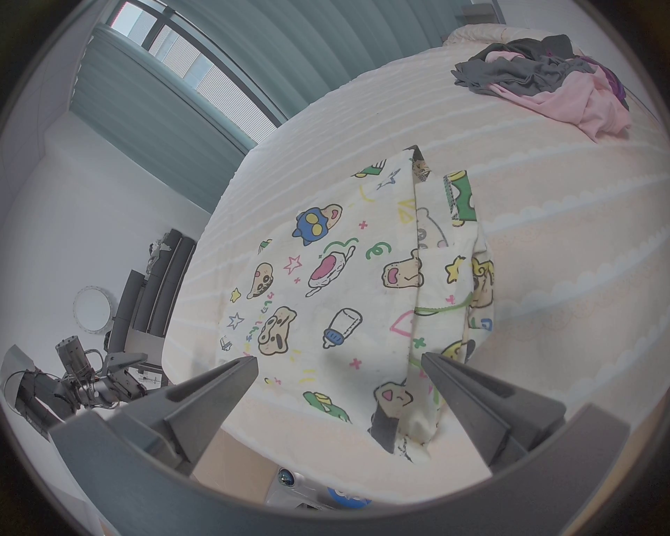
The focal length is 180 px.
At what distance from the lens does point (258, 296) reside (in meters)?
0.205

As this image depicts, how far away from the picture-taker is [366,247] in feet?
0.510

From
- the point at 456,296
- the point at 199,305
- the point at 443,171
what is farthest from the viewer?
the point at 199,305

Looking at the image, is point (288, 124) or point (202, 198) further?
point (202, 198)

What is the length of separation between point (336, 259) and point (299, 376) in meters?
0.107

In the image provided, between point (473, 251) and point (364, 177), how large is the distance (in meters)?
0.127

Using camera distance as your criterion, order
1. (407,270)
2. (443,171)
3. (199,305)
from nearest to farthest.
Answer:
(407,270) < (443,171) < (199,305)

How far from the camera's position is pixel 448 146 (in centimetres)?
18.7

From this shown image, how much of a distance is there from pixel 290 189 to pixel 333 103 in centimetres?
57.6

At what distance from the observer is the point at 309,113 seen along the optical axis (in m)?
0.714

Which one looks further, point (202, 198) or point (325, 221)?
point (202, 198)

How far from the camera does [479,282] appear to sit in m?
0.102

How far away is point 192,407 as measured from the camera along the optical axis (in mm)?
41

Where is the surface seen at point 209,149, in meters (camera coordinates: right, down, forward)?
(-1.201, -1.144, 1.319)

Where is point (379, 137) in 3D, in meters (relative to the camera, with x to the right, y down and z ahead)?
(0.082, -0.237, 0.279)

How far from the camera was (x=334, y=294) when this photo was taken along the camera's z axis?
15.3cm

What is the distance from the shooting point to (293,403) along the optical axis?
0.157 metres

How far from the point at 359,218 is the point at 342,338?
0.108 m

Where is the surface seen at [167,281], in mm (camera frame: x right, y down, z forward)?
(-1800, 139, 1518)

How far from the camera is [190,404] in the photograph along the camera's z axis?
0.041m

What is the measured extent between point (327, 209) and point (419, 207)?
96mm

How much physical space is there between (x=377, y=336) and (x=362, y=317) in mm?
18

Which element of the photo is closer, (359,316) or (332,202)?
(359,316)
